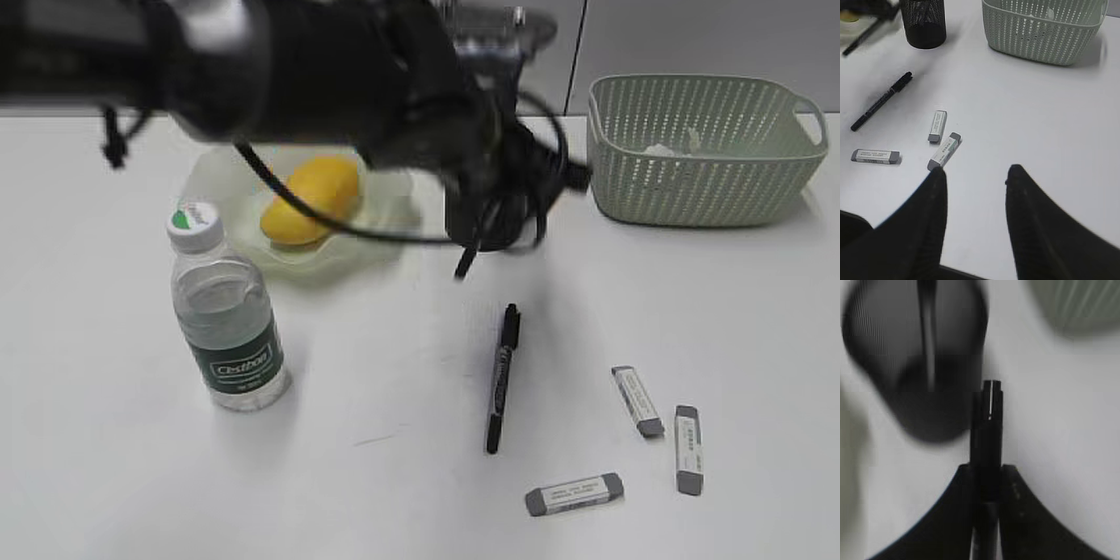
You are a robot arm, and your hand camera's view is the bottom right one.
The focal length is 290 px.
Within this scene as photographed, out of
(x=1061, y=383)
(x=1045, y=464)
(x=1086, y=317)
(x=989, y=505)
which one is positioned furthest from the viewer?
(x=1061, y=383)

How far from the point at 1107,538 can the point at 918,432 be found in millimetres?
172

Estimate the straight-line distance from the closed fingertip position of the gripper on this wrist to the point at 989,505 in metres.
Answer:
0.008

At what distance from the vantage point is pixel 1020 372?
0.277 meters

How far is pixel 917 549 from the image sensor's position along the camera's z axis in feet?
0.214

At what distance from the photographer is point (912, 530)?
0.075 metres

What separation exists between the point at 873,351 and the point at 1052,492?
177 millimetres

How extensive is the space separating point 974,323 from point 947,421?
65 millimetres

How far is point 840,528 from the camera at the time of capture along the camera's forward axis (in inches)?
9.13

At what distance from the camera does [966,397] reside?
0.182 metres

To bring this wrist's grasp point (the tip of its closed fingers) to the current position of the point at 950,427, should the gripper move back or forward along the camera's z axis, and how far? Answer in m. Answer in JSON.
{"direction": "forward", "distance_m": 0.085}

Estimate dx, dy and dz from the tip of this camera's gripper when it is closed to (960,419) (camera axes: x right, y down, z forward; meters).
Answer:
(-0.016, -0.028, 0.082)

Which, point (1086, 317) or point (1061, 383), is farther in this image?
point (1061, 383)

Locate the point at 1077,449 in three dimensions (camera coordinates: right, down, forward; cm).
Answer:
(8.6, 2.6, 25.6)

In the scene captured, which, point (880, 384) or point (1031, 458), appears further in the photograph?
point (1031, 458)

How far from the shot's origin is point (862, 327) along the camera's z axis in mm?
174

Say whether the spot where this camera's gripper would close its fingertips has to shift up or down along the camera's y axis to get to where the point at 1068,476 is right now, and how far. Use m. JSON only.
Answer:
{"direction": "down", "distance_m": 0.021}

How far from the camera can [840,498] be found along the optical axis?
23.9cm

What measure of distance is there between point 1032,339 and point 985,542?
219 mm

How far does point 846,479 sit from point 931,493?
7.2cm

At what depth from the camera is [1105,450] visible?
25.6 centimetres

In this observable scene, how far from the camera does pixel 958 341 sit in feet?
0.621

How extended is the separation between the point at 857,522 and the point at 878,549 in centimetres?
2.7

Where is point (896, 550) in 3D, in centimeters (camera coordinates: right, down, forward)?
(-1.8, 2.9, 6.5)

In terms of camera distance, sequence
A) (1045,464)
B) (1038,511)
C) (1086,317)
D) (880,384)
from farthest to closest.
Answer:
(1045,464) > (1086,317) > (880,384) > (1038,511)

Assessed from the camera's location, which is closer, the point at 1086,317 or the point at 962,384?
the point at 962,384

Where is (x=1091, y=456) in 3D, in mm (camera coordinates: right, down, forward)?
(98, 32, 254)
